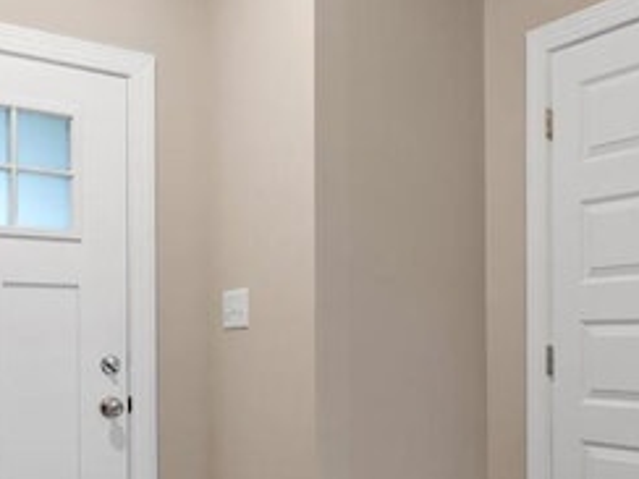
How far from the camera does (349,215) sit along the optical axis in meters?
2.58

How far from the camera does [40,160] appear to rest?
2802 mm

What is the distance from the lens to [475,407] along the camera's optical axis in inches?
109

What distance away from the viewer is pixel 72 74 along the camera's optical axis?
288cm

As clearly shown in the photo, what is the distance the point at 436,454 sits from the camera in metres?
2.66

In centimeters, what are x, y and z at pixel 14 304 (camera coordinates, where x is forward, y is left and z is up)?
(268, 95, -22)

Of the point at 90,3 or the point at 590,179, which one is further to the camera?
the point at 90,3

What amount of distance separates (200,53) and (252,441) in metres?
1.41

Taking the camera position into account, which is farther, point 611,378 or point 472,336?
point 472,336

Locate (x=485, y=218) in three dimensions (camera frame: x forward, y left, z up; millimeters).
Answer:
(2845, -570, 65)

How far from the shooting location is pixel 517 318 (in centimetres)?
270

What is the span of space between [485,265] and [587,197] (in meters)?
0.47

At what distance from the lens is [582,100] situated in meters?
2.54

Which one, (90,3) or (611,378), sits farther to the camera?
(90,3)

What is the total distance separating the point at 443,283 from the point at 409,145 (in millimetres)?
462

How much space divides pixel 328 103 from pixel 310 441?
3.34 ft

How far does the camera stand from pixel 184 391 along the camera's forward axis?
2962 mm

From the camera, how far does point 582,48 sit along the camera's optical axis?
2557mm

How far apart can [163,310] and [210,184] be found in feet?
1.60

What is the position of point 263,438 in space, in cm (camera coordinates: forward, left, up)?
(268, 18, -65)

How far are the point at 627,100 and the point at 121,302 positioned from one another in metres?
1.73
